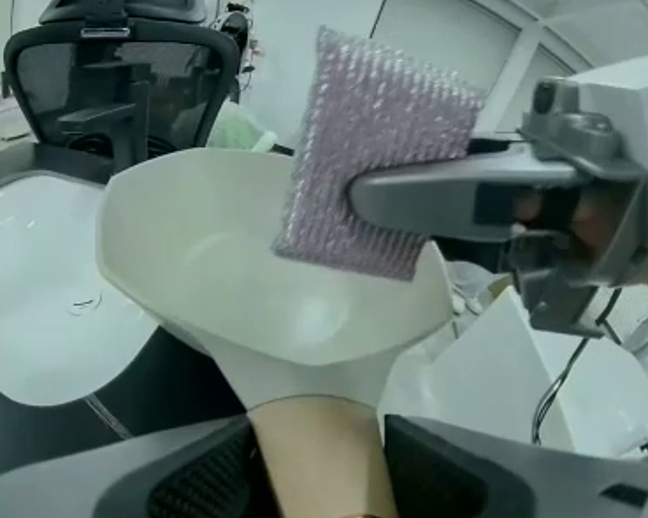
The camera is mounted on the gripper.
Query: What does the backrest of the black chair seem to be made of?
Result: The chair's backrest seems to be made of black mesh in a plastic frame.
Query: Please give distance of the spot at (506, 378) from the handle at (316, 438). I need it in centimetres.
Result: Roughly 103.7 centimeters in a straight line.
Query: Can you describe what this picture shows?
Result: Two robot grippers are at work in a bright room, one gripping the tan handle of a white pan and the other holding a purplish, bubbly-textured square over it, with a white plate and a black chair nearby.
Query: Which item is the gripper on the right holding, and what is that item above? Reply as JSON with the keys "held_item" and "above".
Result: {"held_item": "purple bubble wrap sponge", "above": "white pan"}
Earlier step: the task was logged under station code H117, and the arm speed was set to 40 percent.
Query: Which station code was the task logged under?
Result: The task was logged under station code H117.
